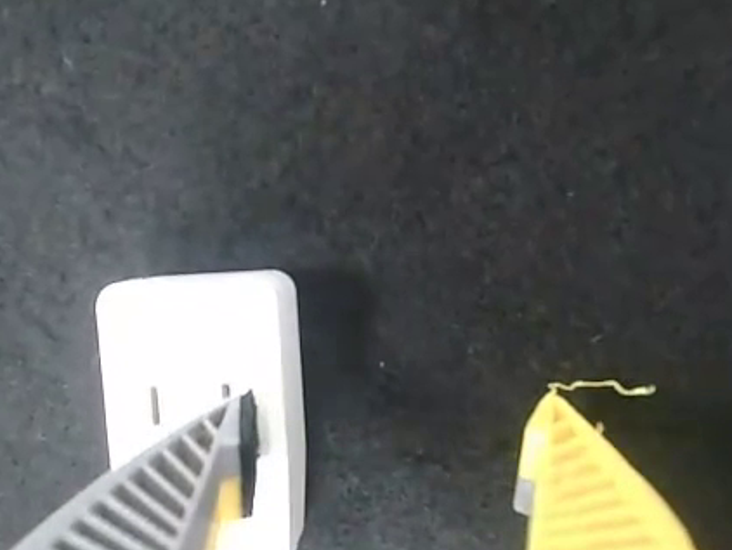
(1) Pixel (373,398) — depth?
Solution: It's 136 mm away.
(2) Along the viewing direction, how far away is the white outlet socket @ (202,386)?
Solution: Estimated at 123 mm.
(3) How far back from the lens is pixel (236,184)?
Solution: Somewhere near 137 mm.
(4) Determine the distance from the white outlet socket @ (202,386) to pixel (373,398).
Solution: 30 mm or so.
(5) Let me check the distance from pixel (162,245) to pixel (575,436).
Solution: Around 77 mm, point to point.
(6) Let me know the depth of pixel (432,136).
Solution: The depth is 132 mm.
